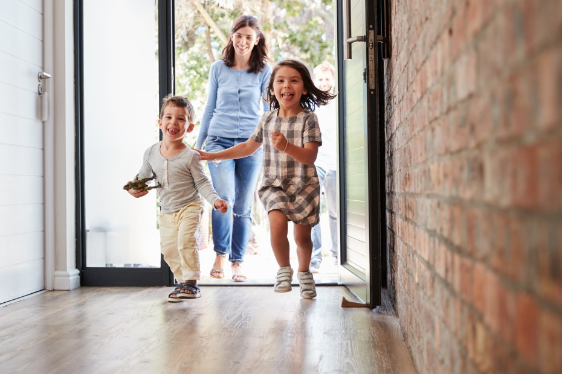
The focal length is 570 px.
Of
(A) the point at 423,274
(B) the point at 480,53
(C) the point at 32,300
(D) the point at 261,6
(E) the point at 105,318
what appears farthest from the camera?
(D) the point at 261,6

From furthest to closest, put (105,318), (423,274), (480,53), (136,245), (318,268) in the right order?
(318,268) > (136,245) > (105,318) > (423,274) > (480,53)

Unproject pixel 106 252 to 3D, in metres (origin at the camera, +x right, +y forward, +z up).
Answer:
(-1.02, 3.33, -0.38)

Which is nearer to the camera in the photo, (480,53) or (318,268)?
(480,53)

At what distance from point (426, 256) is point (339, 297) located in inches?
59.5

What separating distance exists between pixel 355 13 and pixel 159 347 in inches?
76.2

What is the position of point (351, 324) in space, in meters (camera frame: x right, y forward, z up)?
(0.27, 2.20, -0.53)

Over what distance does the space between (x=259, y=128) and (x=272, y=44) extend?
3.73 meters

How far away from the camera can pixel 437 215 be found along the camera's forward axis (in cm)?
118

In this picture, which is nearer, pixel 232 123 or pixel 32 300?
pixel 32 300

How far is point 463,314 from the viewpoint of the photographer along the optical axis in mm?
953

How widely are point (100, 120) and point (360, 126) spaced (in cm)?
159

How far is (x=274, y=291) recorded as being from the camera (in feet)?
9.78

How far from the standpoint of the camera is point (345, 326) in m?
2.17

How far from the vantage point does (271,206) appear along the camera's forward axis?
2.86m

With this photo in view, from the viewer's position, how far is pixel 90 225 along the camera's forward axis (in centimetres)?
334

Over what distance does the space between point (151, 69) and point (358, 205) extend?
1467 millimetres

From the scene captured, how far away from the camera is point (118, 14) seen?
336 cm

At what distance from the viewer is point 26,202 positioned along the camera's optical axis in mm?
3004

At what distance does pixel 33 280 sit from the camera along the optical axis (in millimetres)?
3049

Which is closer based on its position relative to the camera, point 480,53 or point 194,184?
point 480,53

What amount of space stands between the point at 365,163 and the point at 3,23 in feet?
6.28

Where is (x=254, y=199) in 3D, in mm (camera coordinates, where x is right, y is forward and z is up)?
(-304, 6422, -140)
